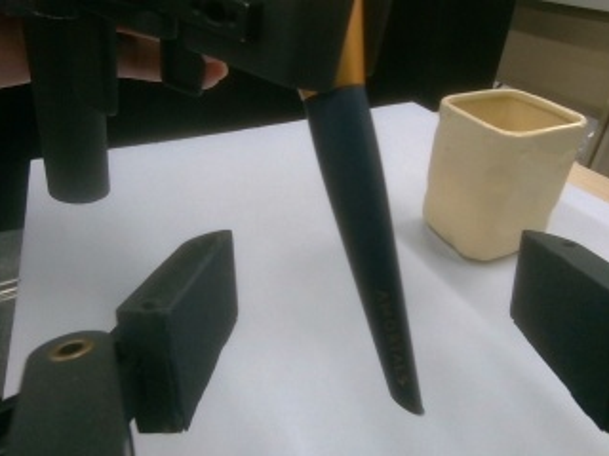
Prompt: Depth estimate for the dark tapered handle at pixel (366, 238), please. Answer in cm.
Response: 11.1 centimetres

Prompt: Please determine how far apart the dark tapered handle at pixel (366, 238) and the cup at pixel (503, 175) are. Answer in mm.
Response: 196 millimetres

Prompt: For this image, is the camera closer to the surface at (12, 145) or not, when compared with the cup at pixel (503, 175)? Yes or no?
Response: no

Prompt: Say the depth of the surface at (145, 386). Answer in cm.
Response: 6.9 centimetres

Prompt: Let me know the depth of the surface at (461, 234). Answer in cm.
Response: 30.9 centimetres

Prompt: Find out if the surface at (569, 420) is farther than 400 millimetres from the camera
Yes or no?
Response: no

